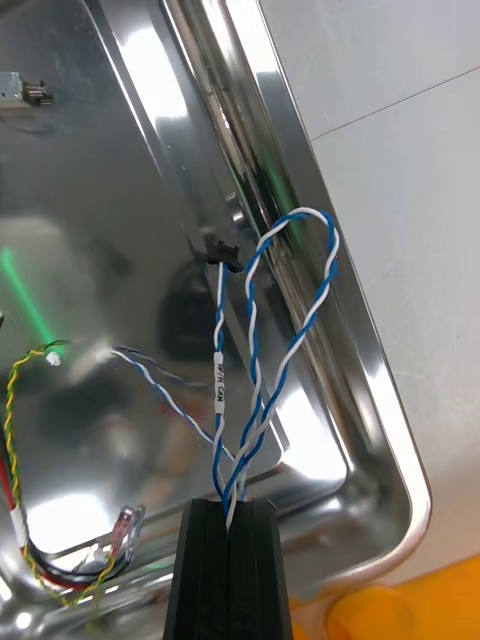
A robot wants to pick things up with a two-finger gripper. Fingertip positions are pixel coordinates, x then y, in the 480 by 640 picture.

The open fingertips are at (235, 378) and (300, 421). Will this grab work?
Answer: Yes

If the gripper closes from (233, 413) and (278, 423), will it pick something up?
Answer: Yes

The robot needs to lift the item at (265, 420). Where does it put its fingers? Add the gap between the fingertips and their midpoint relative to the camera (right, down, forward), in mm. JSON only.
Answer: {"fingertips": [[233, 383], [303, 410]], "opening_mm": 37, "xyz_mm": [18, 38, 191]}

